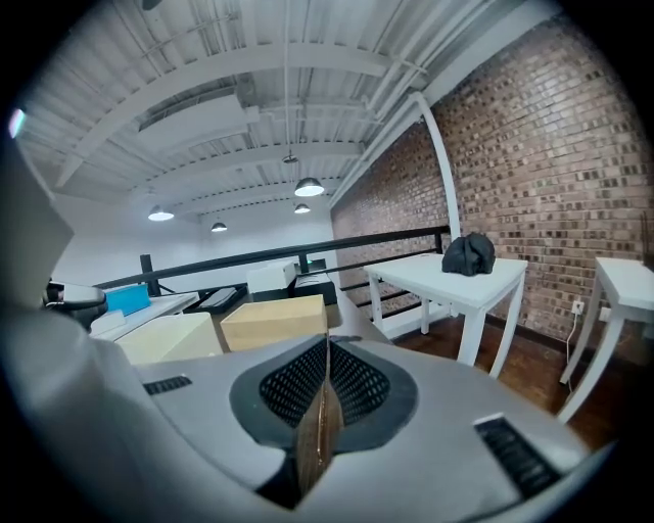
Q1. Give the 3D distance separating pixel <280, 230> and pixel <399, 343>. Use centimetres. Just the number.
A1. 528

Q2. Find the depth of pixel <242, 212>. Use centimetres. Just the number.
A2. 527

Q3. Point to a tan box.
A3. <273, 321>

